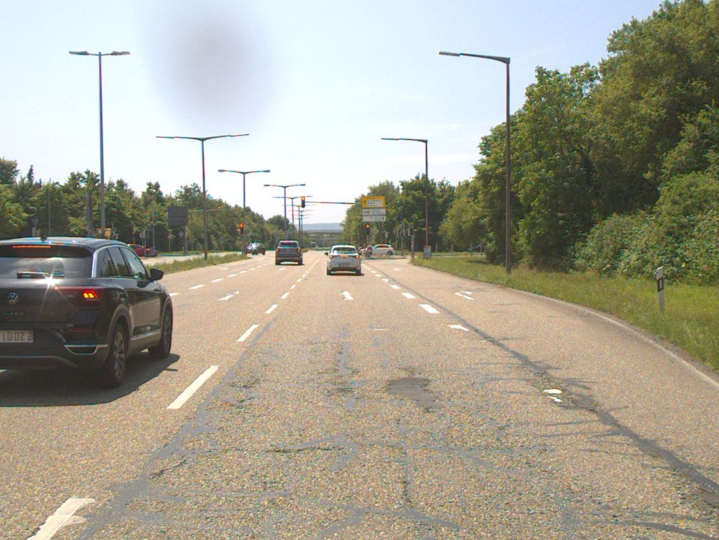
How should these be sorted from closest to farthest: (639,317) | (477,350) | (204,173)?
(477,350) → (639,317) → (204,173)

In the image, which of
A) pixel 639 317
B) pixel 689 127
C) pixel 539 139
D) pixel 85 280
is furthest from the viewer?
pixel 539 139

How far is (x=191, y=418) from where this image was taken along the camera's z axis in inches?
321

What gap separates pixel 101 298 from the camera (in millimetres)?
9069

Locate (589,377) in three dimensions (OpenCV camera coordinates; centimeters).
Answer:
(259, 116, 1044)

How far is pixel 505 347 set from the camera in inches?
534

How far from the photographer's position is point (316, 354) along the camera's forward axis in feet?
41.7

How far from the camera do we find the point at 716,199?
29.4 meters

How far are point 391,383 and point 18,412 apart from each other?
3.82 m

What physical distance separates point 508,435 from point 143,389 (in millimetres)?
4017

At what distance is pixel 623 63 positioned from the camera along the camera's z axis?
4203cm

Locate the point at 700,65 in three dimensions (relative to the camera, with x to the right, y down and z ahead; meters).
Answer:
(14.25, -8.13, 38.31)

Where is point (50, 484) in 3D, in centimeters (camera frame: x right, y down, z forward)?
(-196, 129, 598)

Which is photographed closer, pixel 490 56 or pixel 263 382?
pixel 263 382

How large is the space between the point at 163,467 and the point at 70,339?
2.80 m

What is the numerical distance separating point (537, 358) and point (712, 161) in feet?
84.2

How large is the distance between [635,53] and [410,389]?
118 ft

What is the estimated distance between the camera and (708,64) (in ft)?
123

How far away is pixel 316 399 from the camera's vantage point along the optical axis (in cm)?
919

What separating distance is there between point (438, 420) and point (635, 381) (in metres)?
3.21

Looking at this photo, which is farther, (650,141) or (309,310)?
(650,141)

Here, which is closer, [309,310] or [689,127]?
[309,310]

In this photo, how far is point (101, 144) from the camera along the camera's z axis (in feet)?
123
